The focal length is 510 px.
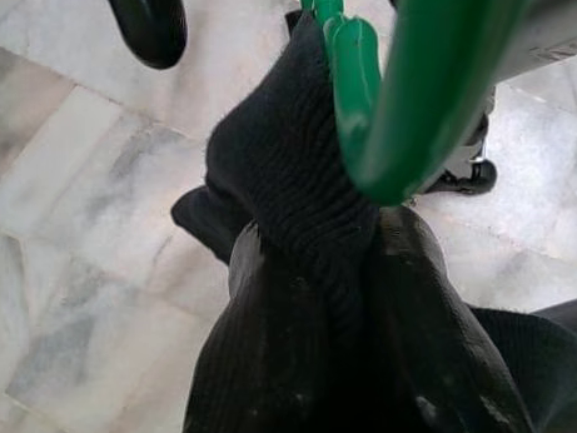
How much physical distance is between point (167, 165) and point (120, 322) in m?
0.285

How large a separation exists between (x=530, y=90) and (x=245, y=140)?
91.8 cm

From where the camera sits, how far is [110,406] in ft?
2.854

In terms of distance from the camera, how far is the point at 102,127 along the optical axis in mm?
944

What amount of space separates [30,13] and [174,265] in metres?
0.593

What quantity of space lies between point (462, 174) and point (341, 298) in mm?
778

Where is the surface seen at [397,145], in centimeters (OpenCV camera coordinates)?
(1.6, -1.0, 7.3)

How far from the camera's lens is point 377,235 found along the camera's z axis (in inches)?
2.73

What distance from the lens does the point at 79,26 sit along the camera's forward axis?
982mm

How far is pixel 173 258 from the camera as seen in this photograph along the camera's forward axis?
2.915 feet

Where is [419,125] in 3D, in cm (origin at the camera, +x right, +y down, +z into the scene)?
(1.9, -1.3, 7.2)

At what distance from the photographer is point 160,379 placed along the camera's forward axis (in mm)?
864

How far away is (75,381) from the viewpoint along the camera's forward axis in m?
0.884

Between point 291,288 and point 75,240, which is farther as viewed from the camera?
point 75,240

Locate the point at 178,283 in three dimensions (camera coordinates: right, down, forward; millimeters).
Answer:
(-190, 116, 882)

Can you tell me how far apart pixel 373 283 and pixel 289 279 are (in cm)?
1.1

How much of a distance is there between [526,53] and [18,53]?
99.1 centimetres

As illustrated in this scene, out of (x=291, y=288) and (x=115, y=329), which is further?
(x=115, y=329)

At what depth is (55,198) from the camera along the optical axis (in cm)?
93.6

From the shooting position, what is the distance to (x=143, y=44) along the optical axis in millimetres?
123
